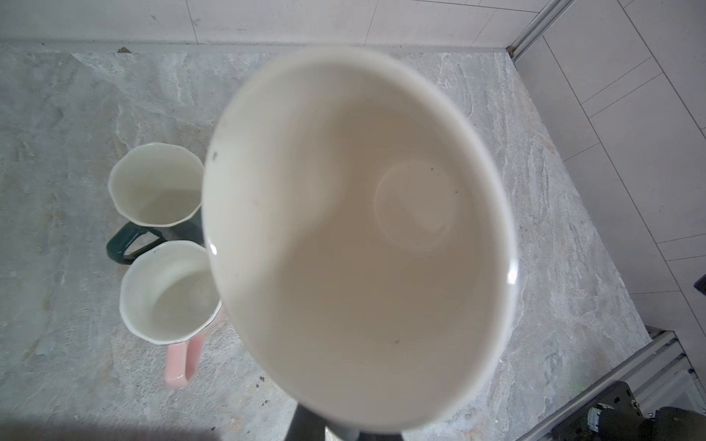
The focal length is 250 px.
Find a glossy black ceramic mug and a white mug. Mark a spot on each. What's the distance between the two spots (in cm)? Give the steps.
Glossy black ceramic mug: at (141, 186), depth ≈ 24.0 cm
White mug: at (173, 270), depth ≈ 26.2 cm
Offset in the image plane ≈ 8.1 cm
Depth offset = 26.2 − 24.0 = 2.2 cm
Total distance = √(offset in the image plane² + depth offset²) = √(8.1² + 2.2²) = 8.4 cm
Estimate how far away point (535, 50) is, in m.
0.66
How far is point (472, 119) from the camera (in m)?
0.55
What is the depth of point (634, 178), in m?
0.55
